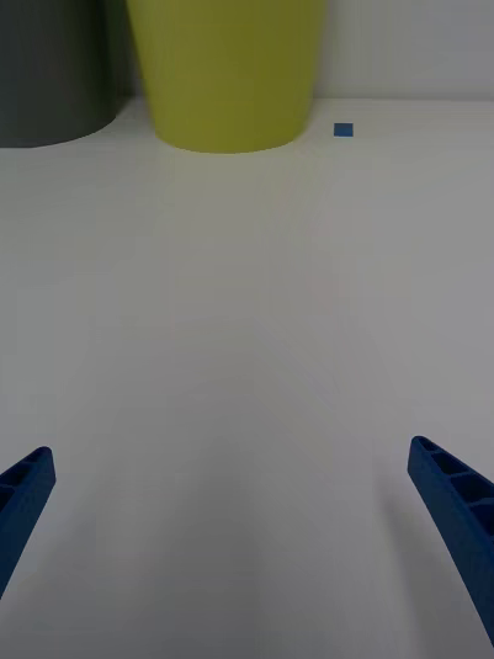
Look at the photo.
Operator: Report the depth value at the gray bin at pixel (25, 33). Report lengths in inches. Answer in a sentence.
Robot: Relative to the camera, the gray bin at pixel (25, 33) sits at a depth of 15.4 in.
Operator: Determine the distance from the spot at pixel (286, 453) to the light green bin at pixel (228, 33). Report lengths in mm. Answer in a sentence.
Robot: distance from the spot at pixel (286, 453) to the light green bin at pixel (228, 33) is roughly 328 mm
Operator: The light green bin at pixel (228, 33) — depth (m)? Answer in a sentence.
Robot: The distance from the camera to the light green bin at pixel (228, 33) is 0.367 m.
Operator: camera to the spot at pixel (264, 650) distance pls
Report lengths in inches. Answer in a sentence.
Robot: The range from the camera to the spot at pixel (264, 650) is 5.7 in.
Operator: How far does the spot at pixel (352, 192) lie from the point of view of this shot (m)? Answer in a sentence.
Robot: Relative to the camera, the spot at pixel (352, 192) sits at a depth of 0.375 m.
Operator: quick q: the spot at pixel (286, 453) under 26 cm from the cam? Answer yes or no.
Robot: Yes
